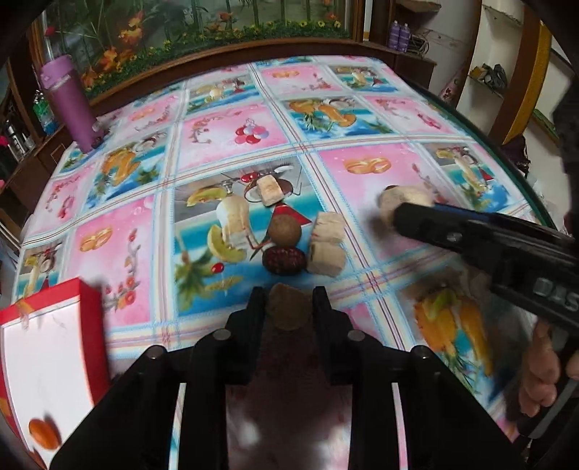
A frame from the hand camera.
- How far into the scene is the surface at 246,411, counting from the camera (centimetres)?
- 9.7 cm
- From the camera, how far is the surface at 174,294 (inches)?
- 5.4 in
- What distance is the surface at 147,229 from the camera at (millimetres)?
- 167 mm
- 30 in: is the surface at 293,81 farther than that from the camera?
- no
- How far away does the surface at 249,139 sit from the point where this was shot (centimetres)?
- 22.7 cm
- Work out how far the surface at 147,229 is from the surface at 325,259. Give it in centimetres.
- 15.0 cm
